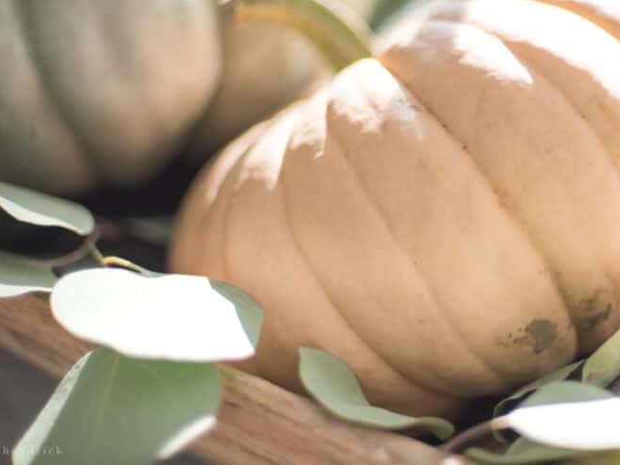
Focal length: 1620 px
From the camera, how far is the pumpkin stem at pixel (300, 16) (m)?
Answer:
Maybe 0.380 m.
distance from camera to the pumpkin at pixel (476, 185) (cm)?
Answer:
About 33.0 cm from the camera.
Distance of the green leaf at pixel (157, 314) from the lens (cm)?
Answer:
Estimated at 31.3 cm.
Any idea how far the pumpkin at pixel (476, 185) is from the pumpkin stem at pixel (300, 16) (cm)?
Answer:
Roughly 7.5 cm.
